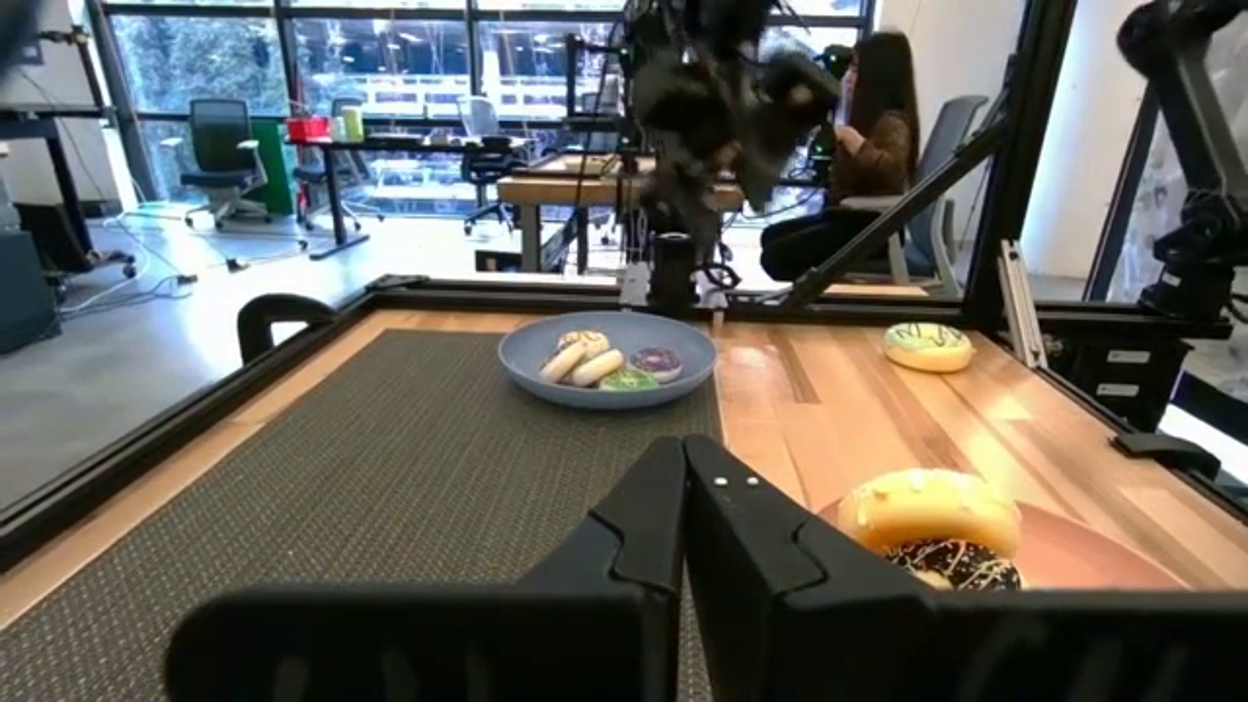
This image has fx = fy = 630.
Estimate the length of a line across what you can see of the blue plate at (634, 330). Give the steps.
Physical size ≈ 19.6 cm
Edge pixels: (500, 360), (714, 360)
Size in pixels = 714 − 500 = 214 px
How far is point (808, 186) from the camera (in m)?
2.493
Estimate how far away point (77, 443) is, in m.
2.166
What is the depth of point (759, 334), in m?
0.732
